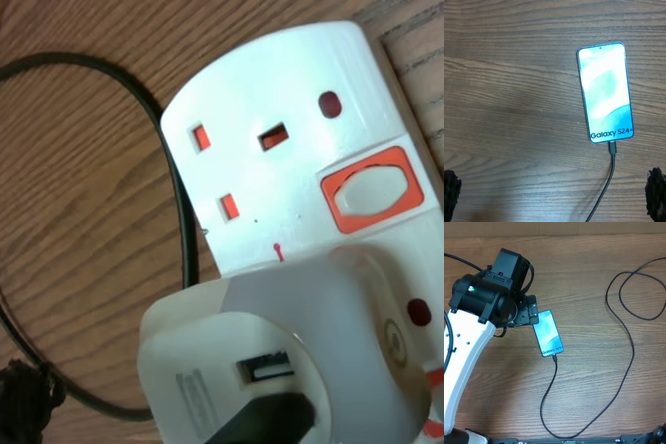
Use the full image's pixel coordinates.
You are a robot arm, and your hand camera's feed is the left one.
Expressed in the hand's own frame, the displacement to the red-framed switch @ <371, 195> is 2.8 cm to the right, 3.6 cm up and 2.6 cm forward.
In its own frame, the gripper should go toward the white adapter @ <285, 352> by 0.6 cm to the right and 1.6 cm up.
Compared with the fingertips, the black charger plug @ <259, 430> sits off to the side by 0.1 cm to the right.
